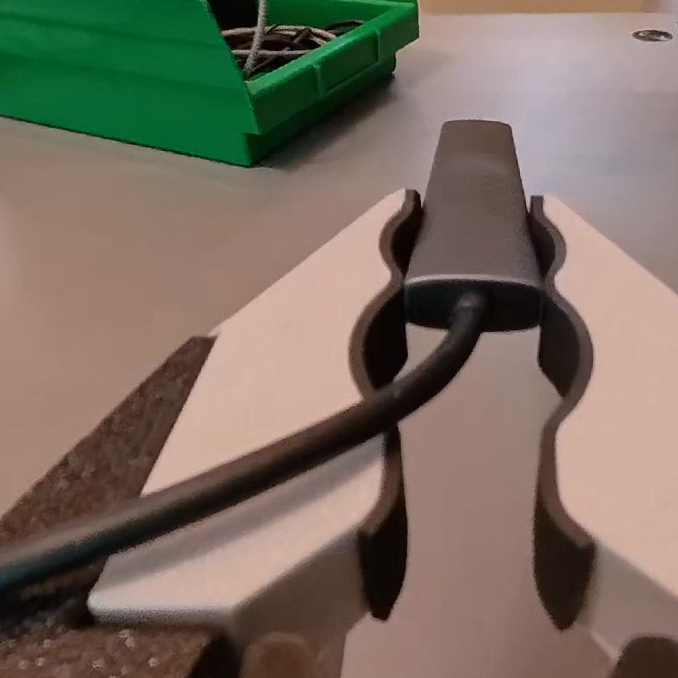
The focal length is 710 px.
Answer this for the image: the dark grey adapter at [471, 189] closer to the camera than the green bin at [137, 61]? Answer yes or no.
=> yes
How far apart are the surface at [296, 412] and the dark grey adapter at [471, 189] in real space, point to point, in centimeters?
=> 6.5 cm
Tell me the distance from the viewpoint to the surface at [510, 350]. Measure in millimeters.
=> 286 mm
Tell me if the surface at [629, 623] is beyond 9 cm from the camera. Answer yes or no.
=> no
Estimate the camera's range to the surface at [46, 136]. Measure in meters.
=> 0.510 m
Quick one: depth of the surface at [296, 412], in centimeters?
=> 8.8 cm
